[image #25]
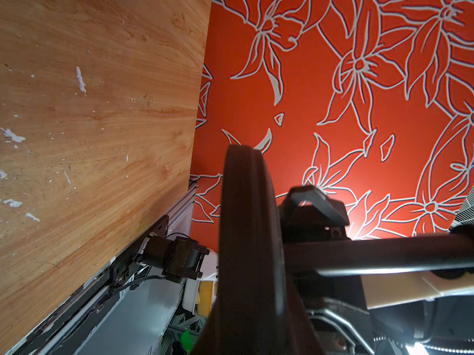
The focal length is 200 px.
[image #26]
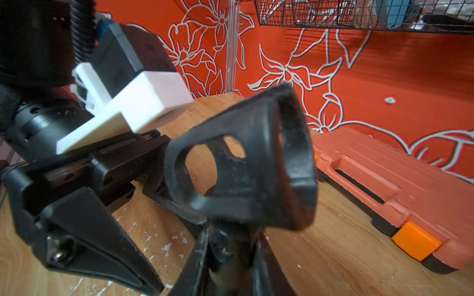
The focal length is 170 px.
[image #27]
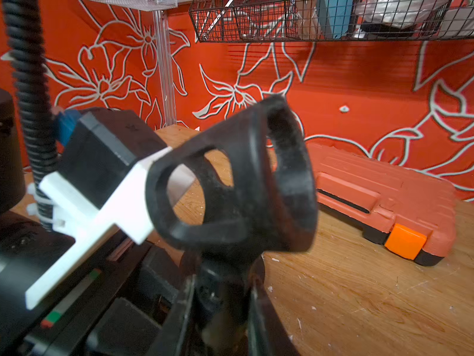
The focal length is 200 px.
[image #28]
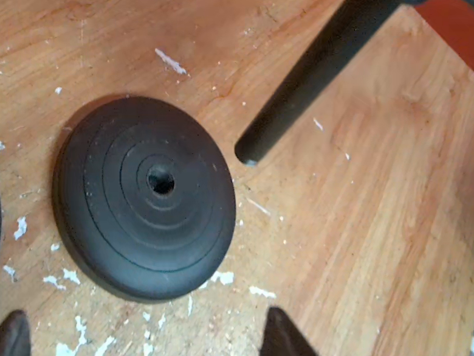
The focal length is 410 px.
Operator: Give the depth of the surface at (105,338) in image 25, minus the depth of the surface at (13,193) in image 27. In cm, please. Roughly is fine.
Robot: 35 centimeters
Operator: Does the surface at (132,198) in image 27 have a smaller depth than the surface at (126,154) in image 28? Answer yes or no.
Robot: yes
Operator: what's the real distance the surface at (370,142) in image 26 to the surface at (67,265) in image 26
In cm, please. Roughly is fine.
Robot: 52 centimeters
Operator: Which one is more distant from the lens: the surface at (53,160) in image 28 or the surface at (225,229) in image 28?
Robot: the surface at (225,229) in image 28
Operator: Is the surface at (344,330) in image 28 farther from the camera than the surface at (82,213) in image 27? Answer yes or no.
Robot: yes
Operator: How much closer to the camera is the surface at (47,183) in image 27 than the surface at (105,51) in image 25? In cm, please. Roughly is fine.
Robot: 21 centimeters
